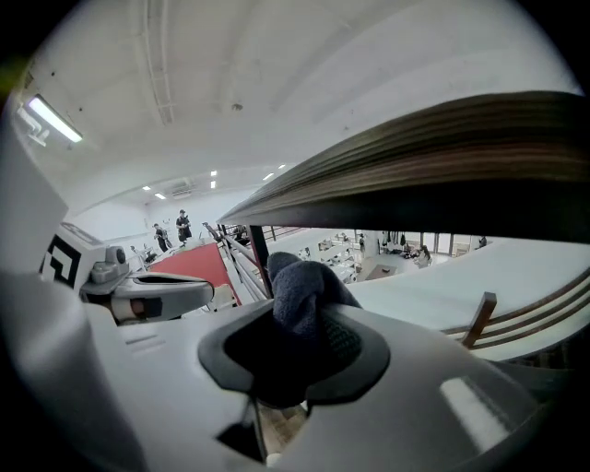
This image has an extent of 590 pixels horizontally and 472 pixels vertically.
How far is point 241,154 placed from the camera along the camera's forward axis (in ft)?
9.562

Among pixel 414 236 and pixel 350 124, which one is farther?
pixel 414 236

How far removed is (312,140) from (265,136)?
1.513m

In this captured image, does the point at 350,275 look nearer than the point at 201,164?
No

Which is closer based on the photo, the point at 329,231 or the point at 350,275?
the point at 329,231

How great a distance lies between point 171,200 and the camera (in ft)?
17.965

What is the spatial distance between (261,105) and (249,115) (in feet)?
1.228

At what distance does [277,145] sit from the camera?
3.302 m

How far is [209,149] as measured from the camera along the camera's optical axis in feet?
8.087

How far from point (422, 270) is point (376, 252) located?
21.604 feet

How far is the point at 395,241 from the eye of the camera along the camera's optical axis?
6094 millimetres

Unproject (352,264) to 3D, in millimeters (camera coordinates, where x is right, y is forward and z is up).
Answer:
(2268, 5511, -1333)

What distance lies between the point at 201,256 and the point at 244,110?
3.449 m

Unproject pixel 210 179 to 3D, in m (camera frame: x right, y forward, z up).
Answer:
(-4.151, 5.698, 2.511)

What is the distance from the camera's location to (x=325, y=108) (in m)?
2.886

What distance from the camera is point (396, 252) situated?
6179 mm

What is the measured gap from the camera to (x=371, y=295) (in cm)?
183.0
